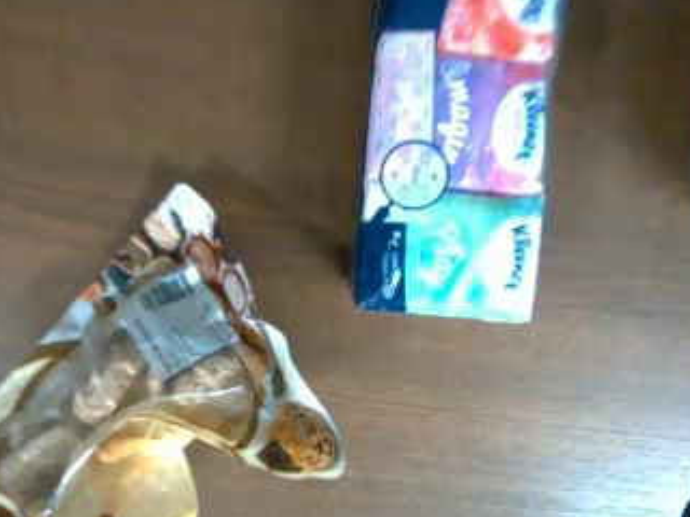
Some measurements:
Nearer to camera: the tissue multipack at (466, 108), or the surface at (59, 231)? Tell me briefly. The tissue multipack at (466, 108).
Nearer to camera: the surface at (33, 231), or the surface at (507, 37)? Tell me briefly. The surface at (507, 37).
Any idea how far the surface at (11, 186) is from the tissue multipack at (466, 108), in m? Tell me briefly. My estimate is 0.209 meters.
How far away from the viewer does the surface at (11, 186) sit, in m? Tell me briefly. About 0.321 meters from the camera.
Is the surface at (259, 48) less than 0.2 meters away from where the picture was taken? No.
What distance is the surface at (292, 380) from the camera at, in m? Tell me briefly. It's 0.298 meters away.
